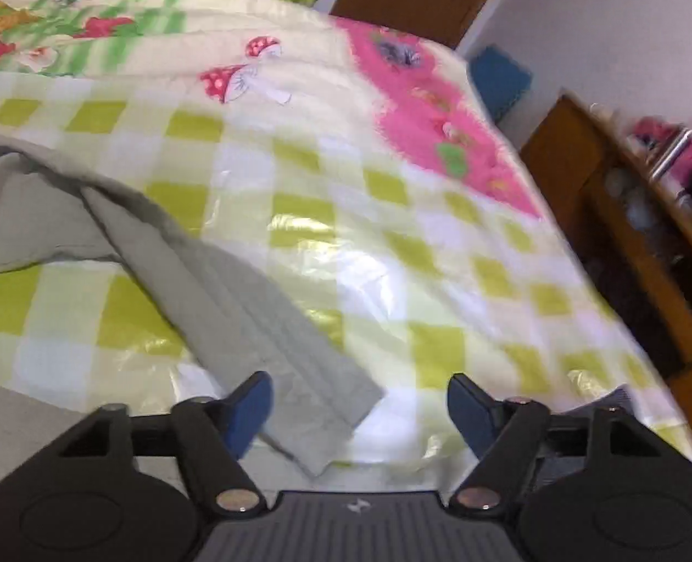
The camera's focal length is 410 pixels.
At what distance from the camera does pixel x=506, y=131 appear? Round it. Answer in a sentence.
From the look of it, pixel x=506, y=131 is 202 centimeters from the camera.
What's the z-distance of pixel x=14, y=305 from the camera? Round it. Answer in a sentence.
Measured from the camera, pixel x=14, y=305 is 20 centimeters away.
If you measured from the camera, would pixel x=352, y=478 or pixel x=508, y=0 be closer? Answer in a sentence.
Measured from the camera, the closer of pixel x=352, y=478 and pixel x=508, y=0 is pixel x=352, y=478.
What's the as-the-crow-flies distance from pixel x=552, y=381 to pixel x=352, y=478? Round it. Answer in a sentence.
From pixel x=552, y=381 to pixel x=352, y=478 it is 24 centimeters.
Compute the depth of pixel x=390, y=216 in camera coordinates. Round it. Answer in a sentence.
In camera coordinates, pixel x=390, y=216 has a depth of 41 centimeters.
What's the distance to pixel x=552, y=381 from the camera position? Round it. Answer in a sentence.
Pixel x=552, y=381 lies at roughly 36 centimeters from the camera.
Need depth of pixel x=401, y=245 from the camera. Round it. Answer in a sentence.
Pixel x=401, y=245 has a depth from the camera of 38 centimeters.
